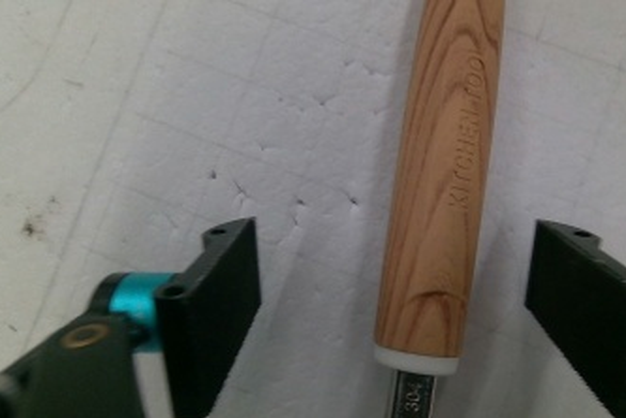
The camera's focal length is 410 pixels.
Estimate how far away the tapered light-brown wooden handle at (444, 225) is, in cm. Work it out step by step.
Physical size ≈ 2.0 cm
Edges: (389, 218), (479, 230)
Size in the image = √((479 − 389)² + (230 − 218)²) = 91 px
Distance = focal length × physical size / size in the image = 410 × 2.0 / 91 = 9.0 cm
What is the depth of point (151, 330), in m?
0.069
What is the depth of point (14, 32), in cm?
11.4
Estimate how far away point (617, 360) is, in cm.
6.7
